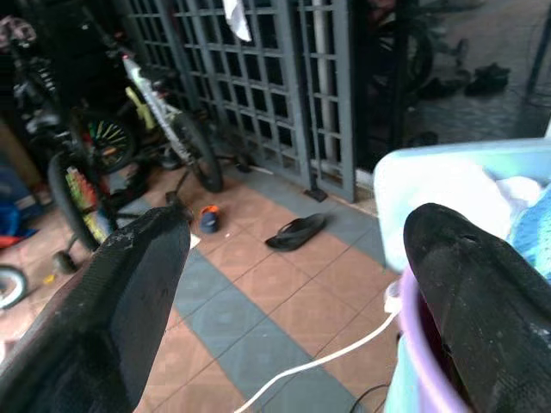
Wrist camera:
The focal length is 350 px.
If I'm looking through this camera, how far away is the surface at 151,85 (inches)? ~55.3 in
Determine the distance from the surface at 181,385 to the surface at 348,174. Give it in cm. ~83.3 cm
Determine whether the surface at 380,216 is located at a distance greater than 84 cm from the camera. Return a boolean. false
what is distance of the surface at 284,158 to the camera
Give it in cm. ~147.9 cm
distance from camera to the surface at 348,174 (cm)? ~123.2 cm
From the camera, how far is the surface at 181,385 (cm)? ~91.4 cm
